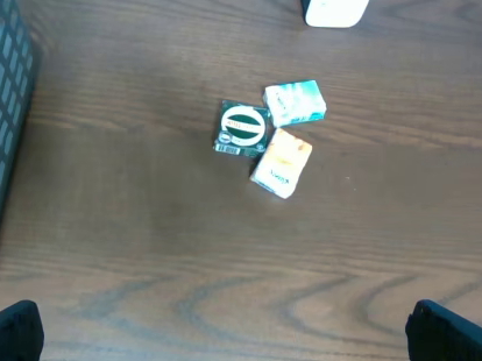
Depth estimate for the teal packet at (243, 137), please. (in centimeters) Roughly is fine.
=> 47 centimeters from the camera.
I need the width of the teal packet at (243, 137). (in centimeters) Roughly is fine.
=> My estimate is 6 centimeters.
